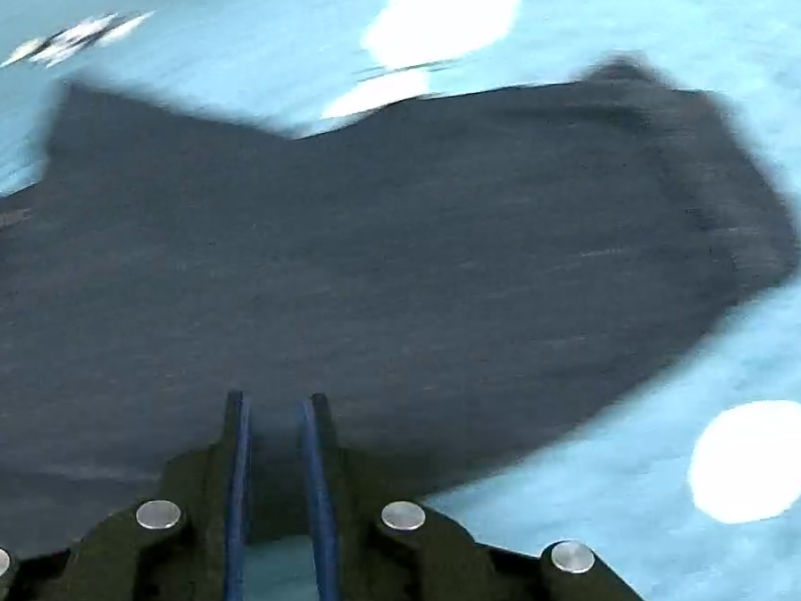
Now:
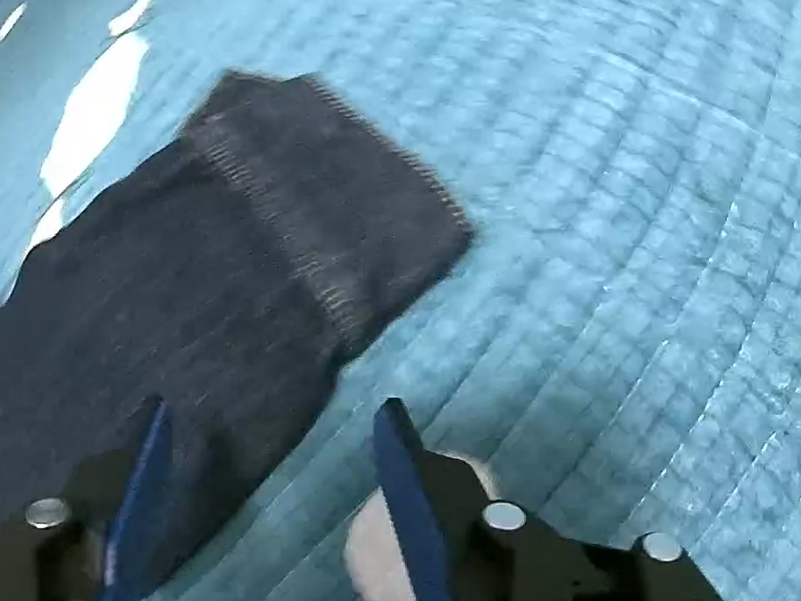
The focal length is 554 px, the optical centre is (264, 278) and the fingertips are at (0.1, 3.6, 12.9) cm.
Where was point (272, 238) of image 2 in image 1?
[700, 197]
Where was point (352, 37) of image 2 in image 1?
[723, 86]
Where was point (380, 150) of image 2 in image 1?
[760, 177]
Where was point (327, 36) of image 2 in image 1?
[703, 72]
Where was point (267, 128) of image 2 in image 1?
[703, 117]
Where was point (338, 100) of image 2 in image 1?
[733, 126]
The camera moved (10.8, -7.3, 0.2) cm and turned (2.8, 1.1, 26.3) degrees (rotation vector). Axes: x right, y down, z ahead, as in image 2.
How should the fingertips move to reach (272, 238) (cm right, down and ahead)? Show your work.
Same point in image 1: (700, 197)
Lens distortion: too large to triangulate
Depth ≈ 15.6 cm
Right of the camera = (x - centre x) × depth / focal length = (272 - 264) × 15.6 / 554 = 0.2 cm
Down from the camera = (y - centre y) × depth / focal length = (238 - 278) × 15.6 / 554 = -1.1 cm
Offset = (right, down, depth) - fingertips = (0.2, -1.1, 15.6) - (0.1, 3.6, 12.9) = (0.1, -4.7, 2.7) cm
Between the fingers? no
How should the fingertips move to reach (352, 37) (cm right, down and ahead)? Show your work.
Same point in image 1: (723, 86)
Lens distortion: too large to triangulate
Depth ≈ 16.5 cm
Right of the camera ≈ 2.8 cm
Down from the camera ≈ -7.7 cm
Offset = (right, down, depth) - fingertips = (2.8, -7.7, 16.5) - (0.1, 3.6, 12.9) = (2.7, -11.3, 3.6) cm
Between the fingers? no
